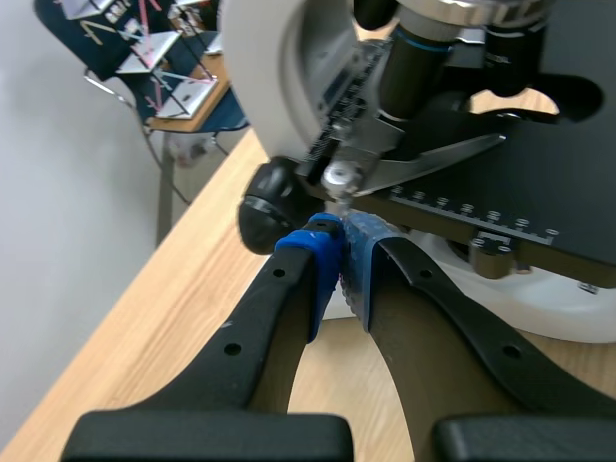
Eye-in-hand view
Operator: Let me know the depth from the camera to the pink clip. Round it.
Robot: Not in view.
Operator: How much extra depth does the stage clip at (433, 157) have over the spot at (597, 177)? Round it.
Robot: 3cm.
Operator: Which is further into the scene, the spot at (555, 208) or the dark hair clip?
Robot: No dark hair clip in view.
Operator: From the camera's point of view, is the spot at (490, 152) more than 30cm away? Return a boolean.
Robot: False
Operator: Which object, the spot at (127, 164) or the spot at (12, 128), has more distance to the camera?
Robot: The spot at (127, 164).
